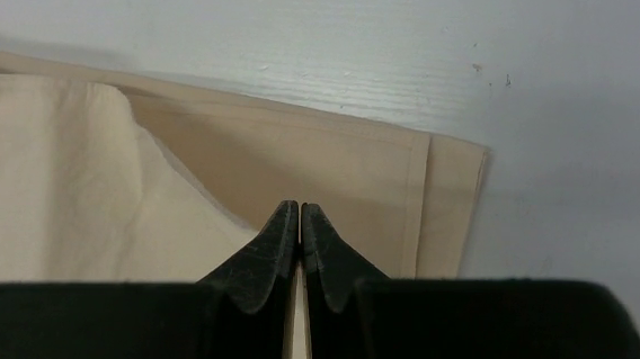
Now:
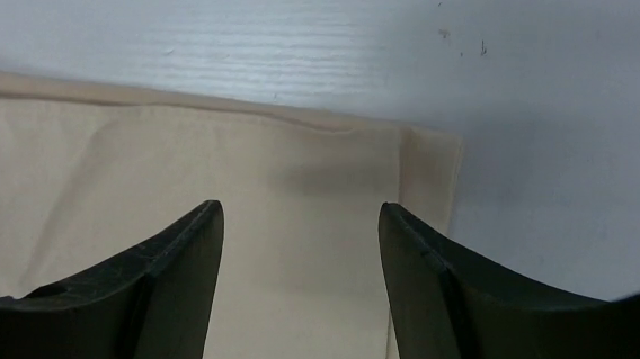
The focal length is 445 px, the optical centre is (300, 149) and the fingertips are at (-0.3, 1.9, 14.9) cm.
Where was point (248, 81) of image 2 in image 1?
[322, 94]
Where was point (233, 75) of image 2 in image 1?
[311, 89]
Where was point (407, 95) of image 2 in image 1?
[444, 113]
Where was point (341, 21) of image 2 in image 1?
[398, 53]
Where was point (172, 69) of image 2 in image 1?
[265, 81]
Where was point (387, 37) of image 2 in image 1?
[431, 67]
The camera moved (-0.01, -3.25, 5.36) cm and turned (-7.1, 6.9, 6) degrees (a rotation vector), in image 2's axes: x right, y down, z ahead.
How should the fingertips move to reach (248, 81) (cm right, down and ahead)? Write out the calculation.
Match in image 1: (322, 94)
Lens distortion: small
Corrected for the turn = (322, 94) rotated by (7.1, -6.9, -6) degrees = (259, 37)
Parallax in y = 37 - 81 = -44 px
Pixels from centre = 37 - 149 = -112 px
Depth = (focal length × move down - pixels from centre × move ahead) / parallax = (445 × (-3.25) - (-112) × 5.36) / (-44) = (-1446.25 - (-600.32)) / (-44) = -845.93 / (-44) = 19.2 cm
Right of the camera = (x - centre x) × depth / focal length = (248 - 300) × 19.2 / 445 = -2.2 cm
Down from the camera = (y - centre y) × depth / focal length = (81 - 149) × 19.2 / 445 = -2.9 cm
Offset = (right, down, depth) - fingertips = (-2.2, -2.9, 19.2) - (-0.3, 1.9, 14.9) = (-1.9, -4.8, 4.3) cm
Would closing now pinch that exact spot? no
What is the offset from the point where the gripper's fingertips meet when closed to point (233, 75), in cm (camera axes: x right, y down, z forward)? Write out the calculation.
Match in image 1: (311, 89)
Lens distortion: small
Corrected for the turn = (311, 89) rotated by (7.1, -6.9, -6) degrees = (247, 33)
Parallax in y = 33 - 75 = -42 px
Pixels from centre = 33 - 149 = -116 px
Depth = (focal length × move down - pixels from centre × move ahead) / parallax = (445 × (-3.25) - (-116) × 5.36) / (-42) = (-1446.25 - (-621.76)) / (-42) = -824.49 / (-42) = 19.6 cm
Right of the camera = (x - centre x) × depth / focal length = (233 - 300) × 19.6 / 445 = -3.0 cm
Down from the camera = (y - centre y) × depth / focal length = (75 - 149) × 19.6 / 445 = -3.3 cm
Offset = (right, down, depth) - fingertips = (-3.0, -3.3, 19.6) - (-0.3, 1.9, 14.9) = (-2.7, -5.2, 4.7) cm
Would closing now pinch that exact spot? no
